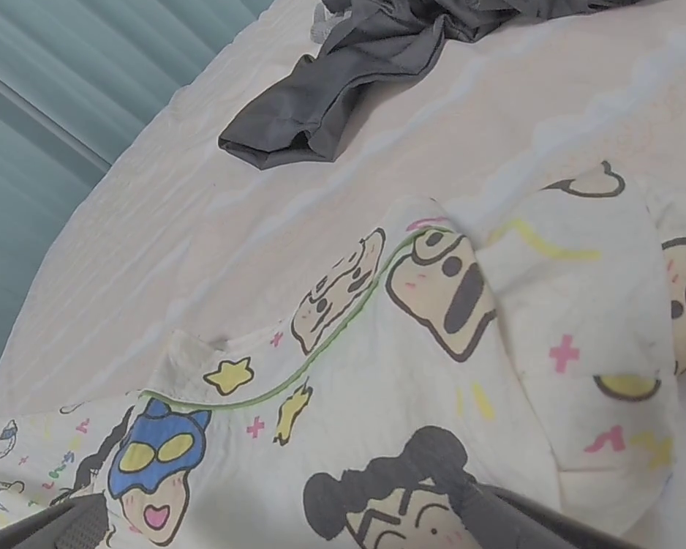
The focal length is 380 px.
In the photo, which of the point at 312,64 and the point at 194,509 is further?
the point at 312,64

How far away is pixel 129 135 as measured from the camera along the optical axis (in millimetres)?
1231

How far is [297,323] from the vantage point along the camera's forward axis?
151 mm

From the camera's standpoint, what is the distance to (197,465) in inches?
4.39

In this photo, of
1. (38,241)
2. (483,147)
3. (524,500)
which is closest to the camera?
(524,500)

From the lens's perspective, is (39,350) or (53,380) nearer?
(53,380)

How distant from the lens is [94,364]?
0.284 metres

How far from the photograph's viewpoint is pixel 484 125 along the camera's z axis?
16.7 centimetres

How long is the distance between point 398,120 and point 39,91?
1.462 metres

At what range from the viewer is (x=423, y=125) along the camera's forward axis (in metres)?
0.192

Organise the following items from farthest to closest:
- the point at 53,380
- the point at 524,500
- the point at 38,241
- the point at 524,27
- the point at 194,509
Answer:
the point at 38,241 → the point at 53,380 → the point at 524,27 → the point at 194,509 → the point at 524,500

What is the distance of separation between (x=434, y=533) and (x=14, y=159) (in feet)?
5.613

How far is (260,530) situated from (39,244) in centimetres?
181.2

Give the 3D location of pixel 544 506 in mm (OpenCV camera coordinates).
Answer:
(46, 49, 71)

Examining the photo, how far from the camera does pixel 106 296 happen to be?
36.1 centimetres

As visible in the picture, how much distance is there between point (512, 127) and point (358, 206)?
0.078 metres

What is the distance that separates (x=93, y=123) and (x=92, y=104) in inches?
2.84

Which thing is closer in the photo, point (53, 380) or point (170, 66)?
point (53, 380)

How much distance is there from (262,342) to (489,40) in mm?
214

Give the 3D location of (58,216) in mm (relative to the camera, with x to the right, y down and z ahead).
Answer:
(-1169, -269, 1300)

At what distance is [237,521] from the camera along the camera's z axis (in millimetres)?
97

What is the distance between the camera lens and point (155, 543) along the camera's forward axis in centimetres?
9.7

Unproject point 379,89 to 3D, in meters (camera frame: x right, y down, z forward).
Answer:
(0.026, -0.120, 0.239)
